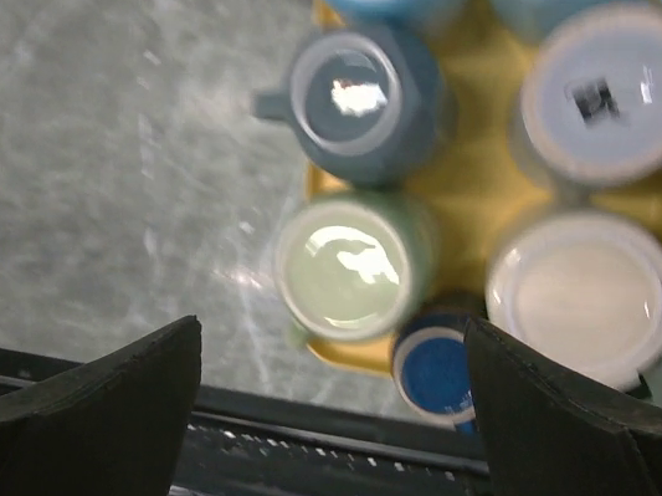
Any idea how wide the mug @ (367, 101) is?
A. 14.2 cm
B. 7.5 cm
B
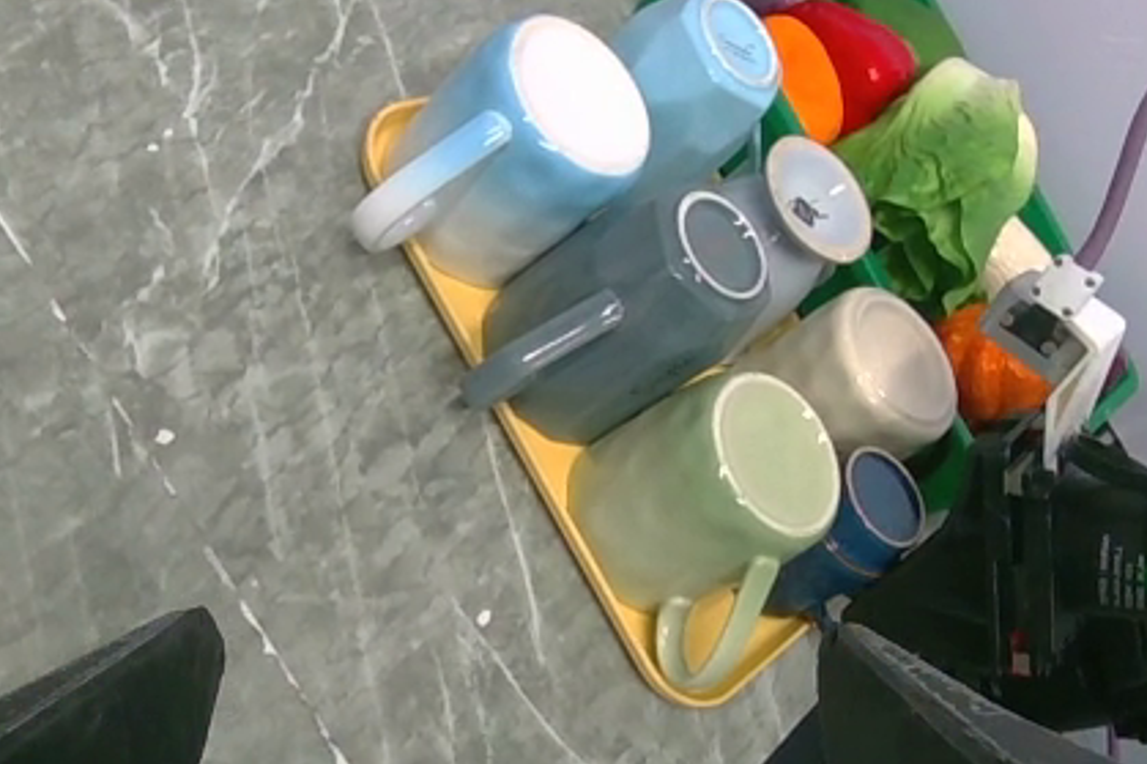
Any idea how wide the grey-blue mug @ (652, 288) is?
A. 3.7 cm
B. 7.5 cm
B
